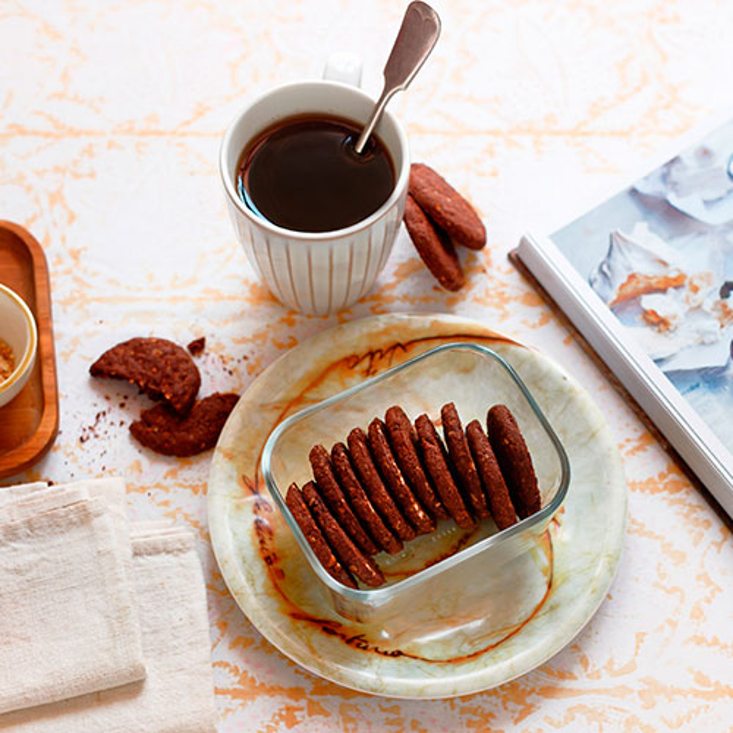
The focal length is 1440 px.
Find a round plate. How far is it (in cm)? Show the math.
Position in the image: (291, 576)
Edges: (208, 488), (619, 553)
Apparent size = sqrt((619 - 208)**2 + (553 - 488)**2) = 416 px
Physical size ~ 20.9 cm
Depth = focal length * physical size / apparent size = 1440 * 20.9 / 416 = 72.3 cm
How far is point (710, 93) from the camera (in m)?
0.83
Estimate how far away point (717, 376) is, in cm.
75.5
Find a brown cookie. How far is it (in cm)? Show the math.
Position in the image: (463, 461)
Edges: (444, 405), (483, 518)
Apparent size = sqrt((483 - 444)**2 + (518 - 405)**2) = 120 px
Physical size ~ 5.6 cm
Depth = focal length * physical size / apparent size = 1440 * 5.6 / 120 = 67.2 cm
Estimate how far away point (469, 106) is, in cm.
82.0
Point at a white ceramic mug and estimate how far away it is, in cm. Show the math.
Position in the image: (323, 252)
Edges: (320, 314), (329, 62)
Apparent size = sqrt((329 - 320)**2 + (314 - 62)**2) = 252 px
Physical size ~ 12.4 cm
Depth = focal length * physical size / apparent size = 1440 * 12.4 / 252 = 70.9 cm
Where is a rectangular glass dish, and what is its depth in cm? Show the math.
Position in the image: (449, 549)
Edges: (411, 361), (449, 616)
Apparent size = sqrt((449 - 411)**2 + (616 - 361)**2) = 258 px
Physical size ~ 12.9 cm
Depth = focal length * physical size / apparent size = 1440 * 12.9 / 258 = 72.0 cm
